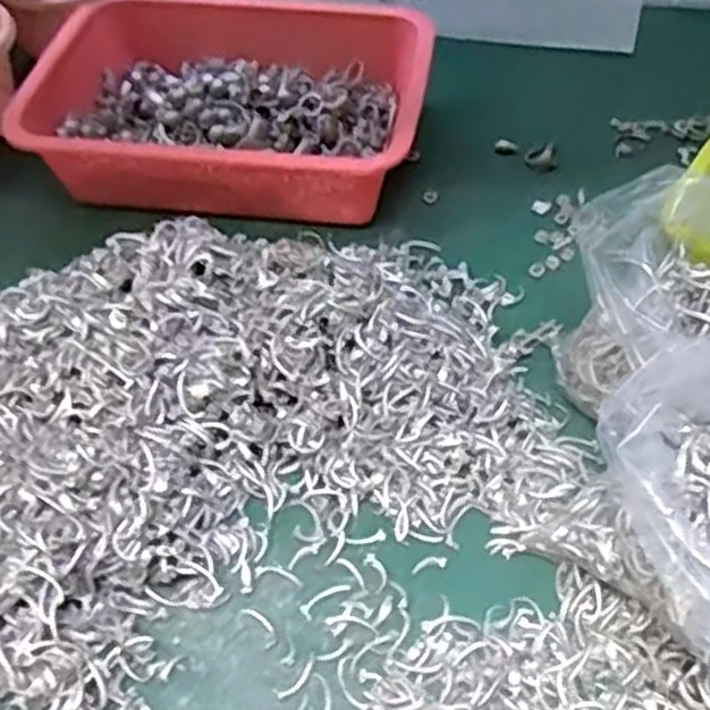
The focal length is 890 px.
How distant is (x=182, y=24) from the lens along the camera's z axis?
0.795 metres

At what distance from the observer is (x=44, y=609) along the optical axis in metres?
0.464

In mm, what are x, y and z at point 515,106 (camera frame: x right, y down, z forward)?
(139, -213, 777)

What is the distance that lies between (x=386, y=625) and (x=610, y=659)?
0.394 feet

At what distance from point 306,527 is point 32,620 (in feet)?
0.503

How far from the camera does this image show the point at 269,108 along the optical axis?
2.391 feet

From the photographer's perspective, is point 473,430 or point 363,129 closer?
point 473,430

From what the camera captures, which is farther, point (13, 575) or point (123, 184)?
point (123, 184)

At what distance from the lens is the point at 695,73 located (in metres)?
0.824

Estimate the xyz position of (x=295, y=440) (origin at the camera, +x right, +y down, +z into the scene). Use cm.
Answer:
(-3.5, 5.2, 53.7)

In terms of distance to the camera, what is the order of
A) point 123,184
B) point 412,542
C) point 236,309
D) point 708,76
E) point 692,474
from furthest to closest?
point 708,76 > point 123,184 > point 236,309 > point 412,542 > point 692,474

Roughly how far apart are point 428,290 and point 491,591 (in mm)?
238

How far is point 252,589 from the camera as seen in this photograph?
496 mm

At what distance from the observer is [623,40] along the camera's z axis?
861 millimetres

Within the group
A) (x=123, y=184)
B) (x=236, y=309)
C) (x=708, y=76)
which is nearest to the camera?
(x=236, y=309)

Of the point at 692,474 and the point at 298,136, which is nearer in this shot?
the point at 692,474

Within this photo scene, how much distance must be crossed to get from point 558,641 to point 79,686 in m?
0.248

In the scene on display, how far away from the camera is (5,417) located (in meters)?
0.534

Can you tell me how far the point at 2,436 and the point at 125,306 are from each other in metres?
0.106

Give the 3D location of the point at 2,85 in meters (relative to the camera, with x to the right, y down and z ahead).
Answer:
(-0.278, -0.212, 0.750)

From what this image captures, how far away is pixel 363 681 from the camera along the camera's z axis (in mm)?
451

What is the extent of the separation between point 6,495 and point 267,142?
0.339 meters

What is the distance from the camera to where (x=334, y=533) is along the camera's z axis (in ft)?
1.698
